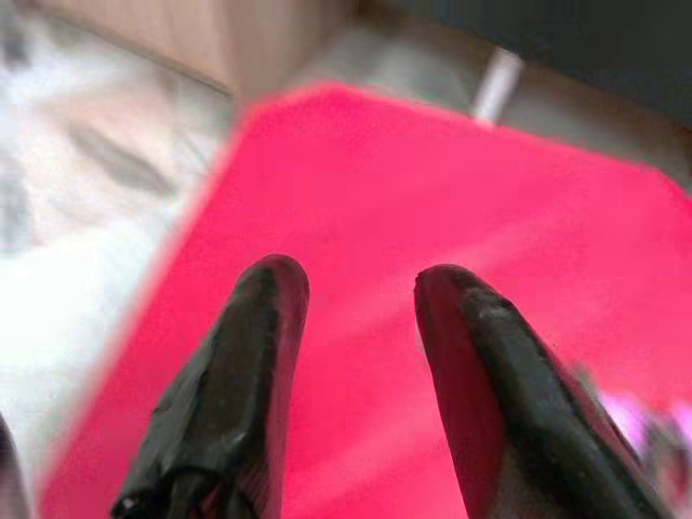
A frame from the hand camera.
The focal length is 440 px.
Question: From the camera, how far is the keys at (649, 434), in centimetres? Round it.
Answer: Around 16 centimetres.

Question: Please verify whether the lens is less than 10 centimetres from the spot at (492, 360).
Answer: Yes

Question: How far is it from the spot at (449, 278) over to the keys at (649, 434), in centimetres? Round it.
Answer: Looks like 14 centimetres.

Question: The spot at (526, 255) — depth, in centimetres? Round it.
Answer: Close to 20 centimetres.

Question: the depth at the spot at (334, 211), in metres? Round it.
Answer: Around 0.20 metres.

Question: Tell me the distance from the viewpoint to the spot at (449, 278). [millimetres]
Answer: The spot at (449, 278) sits about 86 millimetres away.

